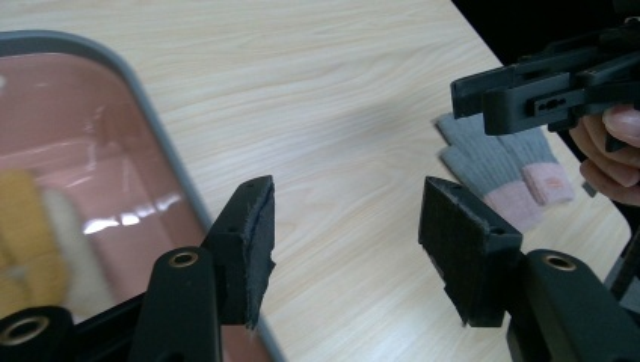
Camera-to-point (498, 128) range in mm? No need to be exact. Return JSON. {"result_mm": 168}
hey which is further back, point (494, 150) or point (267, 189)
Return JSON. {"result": "point (494, 150)"}
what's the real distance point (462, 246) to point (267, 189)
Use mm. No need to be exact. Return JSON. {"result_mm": 53}
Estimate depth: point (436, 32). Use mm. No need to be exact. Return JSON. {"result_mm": 480}
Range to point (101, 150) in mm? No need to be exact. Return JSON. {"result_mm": 231}
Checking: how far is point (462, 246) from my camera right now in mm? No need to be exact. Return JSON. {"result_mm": 77}
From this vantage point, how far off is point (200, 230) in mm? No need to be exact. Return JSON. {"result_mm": 161}
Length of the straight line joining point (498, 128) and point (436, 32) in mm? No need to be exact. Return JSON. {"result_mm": 375}
